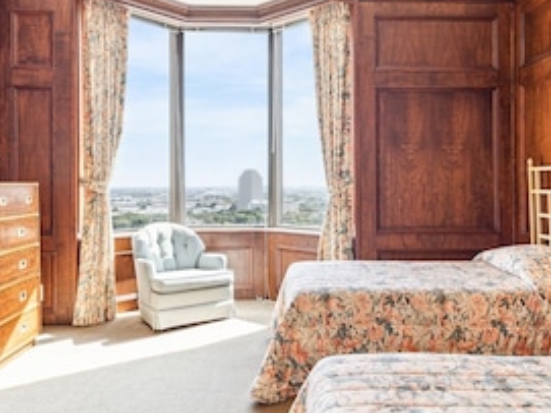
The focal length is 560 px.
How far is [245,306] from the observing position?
5.74 meters

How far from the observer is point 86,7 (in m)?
5.02

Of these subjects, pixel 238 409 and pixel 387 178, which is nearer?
pixel 238 409

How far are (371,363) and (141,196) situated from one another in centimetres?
426

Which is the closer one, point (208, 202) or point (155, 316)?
point (155, 316)

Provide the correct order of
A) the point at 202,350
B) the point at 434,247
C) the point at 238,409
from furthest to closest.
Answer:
1. the point at 434,247
2. the point at 202,350
3. the point at 238,409

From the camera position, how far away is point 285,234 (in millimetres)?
5814

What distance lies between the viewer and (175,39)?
5.89 meters

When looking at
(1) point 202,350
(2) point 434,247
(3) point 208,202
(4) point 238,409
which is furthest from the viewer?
(3) point 208,202

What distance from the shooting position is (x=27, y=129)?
5.02 metres

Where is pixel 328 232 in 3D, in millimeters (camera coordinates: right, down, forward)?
(493, 248, 5186)

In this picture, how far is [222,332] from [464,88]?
305cm

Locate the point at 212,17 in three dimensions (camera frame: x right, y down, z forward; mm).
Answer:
(-645, -1937, 5749)

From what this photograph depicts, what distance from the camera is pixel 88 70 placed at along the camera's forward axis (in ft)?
16.6

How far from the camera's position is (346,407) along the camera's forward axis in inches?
60.2

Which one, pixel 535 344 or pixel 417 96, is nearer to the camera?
pixel 535 344

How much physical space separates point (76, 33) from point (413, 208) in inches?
134

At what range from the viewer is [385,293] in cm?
325

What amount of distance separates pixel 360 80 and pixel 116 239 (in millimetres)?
2787

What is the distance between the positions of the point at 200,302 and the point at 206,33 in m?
2.86

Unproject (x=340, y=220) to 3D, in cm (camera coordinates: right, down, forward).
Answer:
(60, 13, 513)

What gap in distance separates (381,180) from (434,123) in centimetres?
70

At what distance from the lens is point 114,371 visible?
3.84 meters
